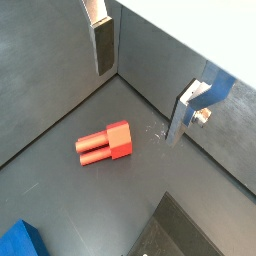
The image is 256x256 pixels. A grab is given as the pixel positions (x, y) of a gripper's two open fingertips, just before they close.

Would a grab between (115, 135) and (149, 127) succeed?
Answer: No

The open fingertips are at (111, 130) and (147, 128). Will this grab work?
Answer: No

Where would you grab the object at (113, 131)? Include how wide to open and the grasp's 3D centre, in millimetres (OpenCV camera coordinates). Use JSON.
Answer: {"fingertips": [[101, 140], [135, 138]], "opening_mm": 66, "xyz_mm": [-13, 15, 307]}

